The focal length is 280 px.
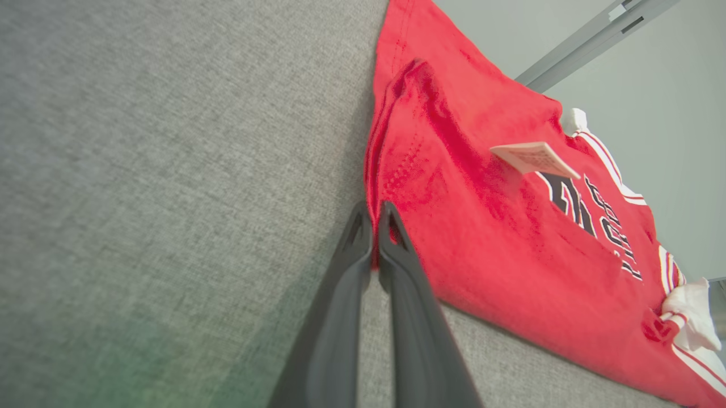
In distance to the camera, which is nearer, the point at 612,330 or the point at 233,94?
the point at 233,94

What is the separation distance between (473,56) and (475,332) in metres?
0.211

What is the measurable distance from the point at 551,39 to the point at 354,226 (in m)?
0.631

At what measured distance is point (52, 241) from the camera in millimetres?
63

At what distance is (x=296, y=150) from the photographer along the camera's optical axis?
0.351 ft

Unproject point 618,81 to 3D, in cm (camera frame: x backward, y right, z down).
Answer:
(-53.3, 51.7, -23.1)

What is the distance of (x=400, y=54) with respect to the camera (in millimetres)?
168

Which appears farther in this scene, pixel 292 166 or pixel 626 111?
pixel 626 111

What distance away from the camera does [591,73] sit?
1.763 ft

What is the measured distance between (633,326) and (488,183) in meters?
0.138

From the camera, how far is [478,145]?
152mm

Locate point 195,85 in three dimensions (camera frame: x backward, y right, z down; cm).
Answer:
(-9.7, -5.9, -3.9)

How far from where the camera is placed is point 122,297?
67 mm

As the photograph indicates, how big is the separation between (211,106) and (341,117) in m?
0.053

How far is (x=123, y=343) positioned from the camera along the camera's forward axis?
0.210 ft

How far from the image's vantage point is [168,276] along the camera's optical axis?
0.073 meters

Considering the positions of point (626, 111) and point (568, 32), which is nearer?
point (568, 32)
